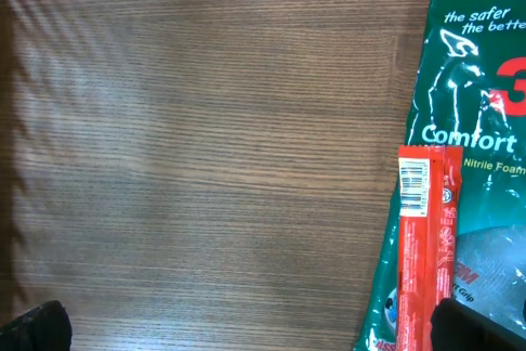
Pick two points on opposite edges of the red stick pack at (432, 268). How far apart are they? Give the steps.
Physical size: about 2.8 cm
Edge pixels: (398, 267), (452, 269)
Size in pixels = sqrt((452 - 398)^2 + (269 - 267)^2) = 54 px
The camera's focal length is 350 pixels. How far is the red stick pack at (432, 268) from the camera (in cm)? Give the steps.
Depth = focal length * physical size / size in pixels = 350 * 2.8 / 54 = 18.1 cm
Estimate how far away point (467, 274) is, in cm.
19.3
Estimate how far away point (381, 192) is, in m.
0.21
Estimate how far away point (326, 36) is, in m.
0.21
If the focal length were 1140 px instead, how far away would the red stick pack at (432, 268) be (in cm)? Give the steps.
Depth = focal length * physical size / size in pixels = 1140 * 2.8 / 54 = 59.1 cm
